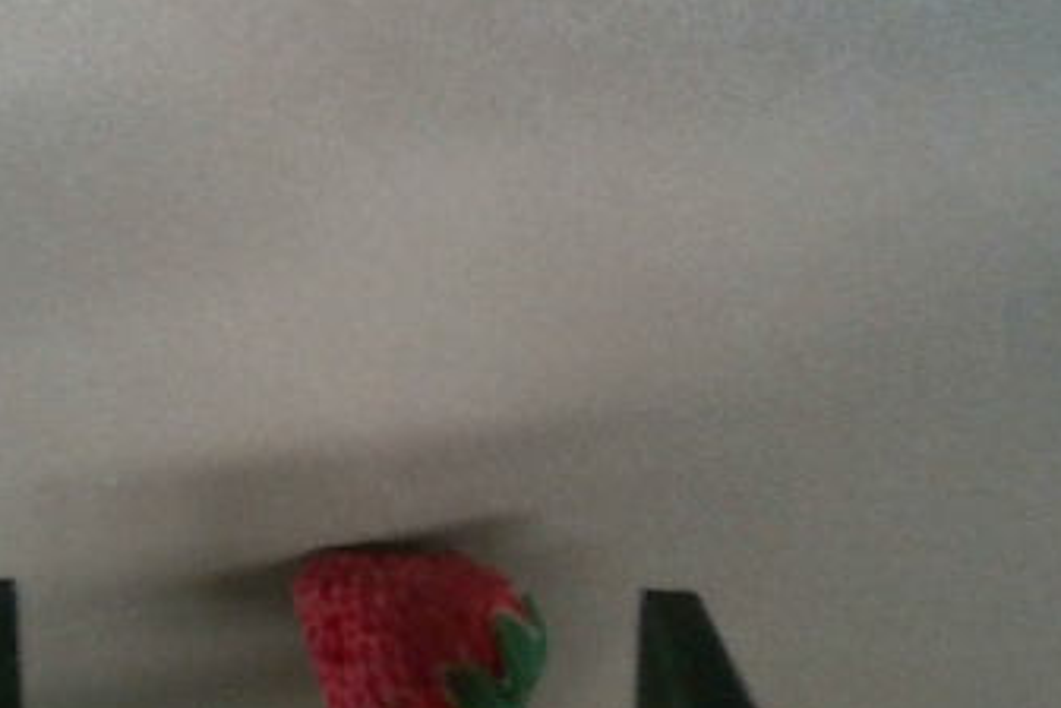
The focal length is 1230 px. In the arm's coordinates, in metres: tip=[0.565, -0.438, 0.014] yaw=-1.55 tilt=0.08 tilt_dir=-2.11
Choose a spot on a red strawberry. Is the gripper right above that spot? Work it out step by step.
Red strawberry: pixel (427, 640)
Where the gripper would land: (327, 672)
Gap right in the picture ≈ 0.013 m
Gap up in the picture ≈ 0.005 m
Picture right, in the arm's axes = (cos(yaw), sin(yaw)) = (cos(-1.55), sin(-1.55)) = (0.021, -1.000)
Picture up, in the arm's axes = (-sin(yaw), cos(yaw)) = (1.000, 0.021)
Move = gap right × picture right + gap up × picture up = 0.013 × (0.021, -1.000) + 0.005 × (1.000, 0.021) = (0.005, -0.013) m
New position = tip + move = (0.565, -0.438) + (0.005, -0.013) = (0.570, -0.451) m
Distance to move = √(0.005² + (-0.013)²) = 0.014 m
Lined up (within 0.02 m)? 0.014 < 0.02, so yes
